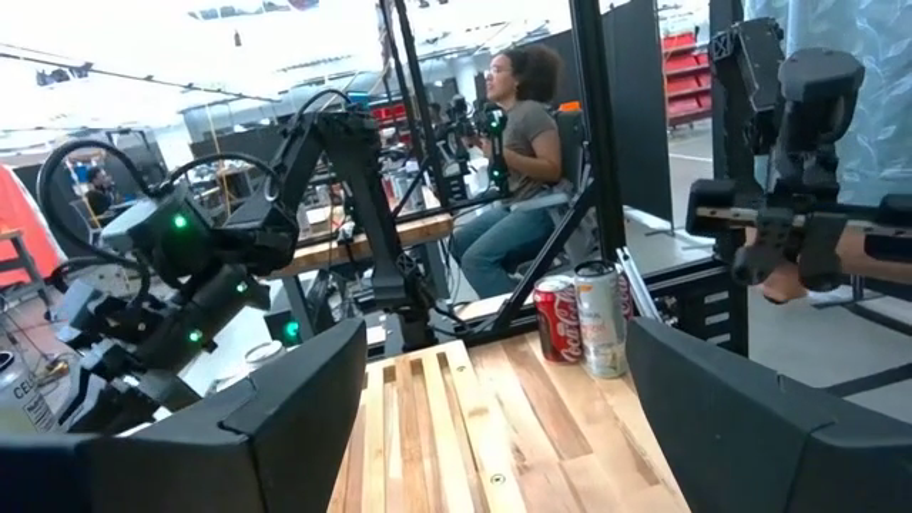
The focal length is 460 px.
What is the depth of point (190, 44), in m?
4.489
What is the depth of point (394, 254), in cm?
74.0
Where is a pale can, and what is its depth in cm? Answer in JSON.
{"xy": [596, 282], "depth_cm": 60.1}
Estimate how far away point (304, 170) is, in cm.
55.8
